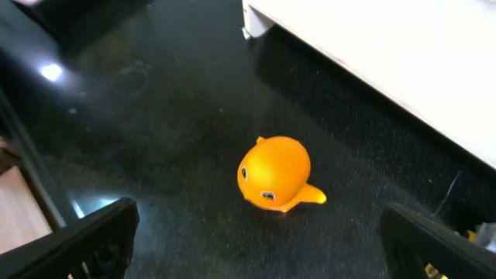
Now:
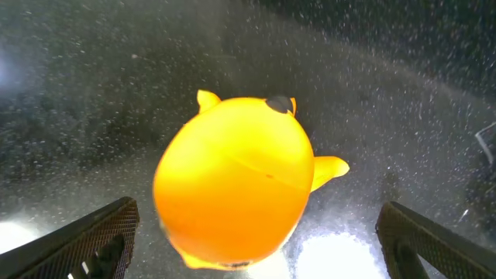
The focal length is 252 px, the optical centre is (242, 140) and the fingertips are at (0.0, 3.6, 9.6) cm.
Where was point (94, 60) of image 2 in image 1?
[197, 105]
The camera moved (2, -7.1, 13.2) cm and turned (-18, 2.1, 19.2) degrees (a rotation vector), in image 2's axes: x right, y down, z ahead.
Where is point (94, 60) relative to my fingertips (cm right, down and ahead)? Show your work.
In image 1: (197, 105)
Lens distortion: small
Without the rotation = (197, 105) rotated by (18, -2.1, -19.2) degrees = (159, 40)
Shift in x = 159 - 94 = 65 px
Pixels from centre = 159 - 242 = -83 px
Depth = (focal length * move right - pixels from centre * move ahead) / shift = (252 * 2 - (-83) * 13.2) / 65 = (504 - (-1095.6)) / 65 = 1599.6 / 65 = 24.6 cm
Right of the camera ~ -14.6 cm
Down from the camera ~ -7.9 cm
Offset = (right, down, depth) - fingertips = (-14.6, -7.9, 24.6) - (0.0, 3.6, 9.6) = (-14.6, -11.5, 15.0) cm
Between the fingers? no
